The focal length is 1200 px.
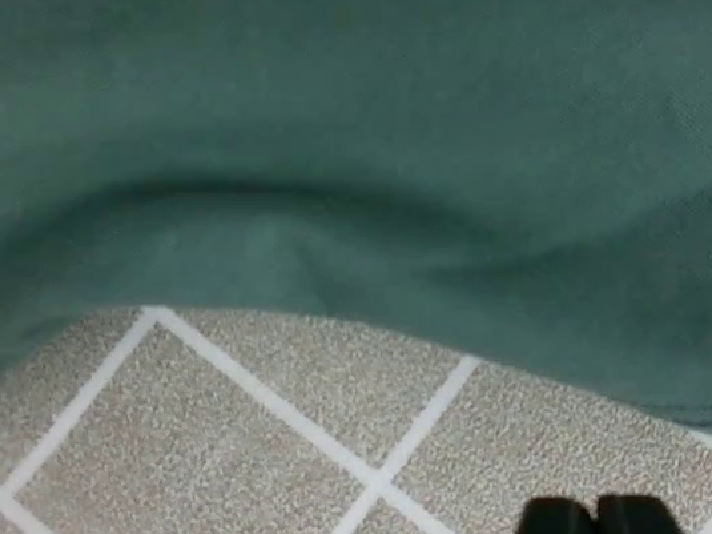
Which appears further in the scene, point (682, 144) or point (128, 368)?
point (128, 368)

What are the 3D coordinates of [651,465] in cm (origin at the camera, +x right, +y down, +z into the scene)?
(4.9, 3.3, 19.6)

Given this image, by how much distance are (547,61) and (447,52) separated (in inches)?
0.65

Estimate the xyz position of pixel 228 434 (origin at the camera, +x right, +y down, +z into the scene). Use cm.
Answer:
(-2.1, 2.8, 21.0)

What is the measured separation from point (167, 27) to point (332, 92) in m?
0.030

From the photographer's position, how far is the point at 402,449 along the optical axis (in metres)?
0.204

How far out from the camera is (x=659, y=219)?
0.190m

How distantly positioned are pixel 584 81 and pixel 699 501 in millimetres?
72

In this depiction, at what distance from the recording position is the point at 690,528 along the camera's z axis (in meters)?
0.194

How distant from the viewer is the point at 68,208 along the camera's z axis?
0.678ft

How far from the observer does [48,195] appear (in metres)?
0.207

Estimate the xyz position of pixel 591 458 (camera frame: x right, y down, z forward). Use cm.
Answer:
(3.9, 3.2, 19.8)

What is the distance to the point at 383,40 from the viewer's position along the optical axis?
0.657 ft

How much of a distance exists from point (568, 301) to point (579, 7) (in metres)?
0.049

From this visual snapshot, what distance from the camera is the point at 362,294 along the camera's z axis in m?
0.201

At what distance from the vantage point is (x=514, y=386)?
0.662 feet

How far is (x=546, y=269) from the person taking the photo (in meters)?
0.193

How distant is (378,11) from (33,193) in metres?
0.063

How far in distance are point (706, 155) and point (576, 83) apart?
0.024 m
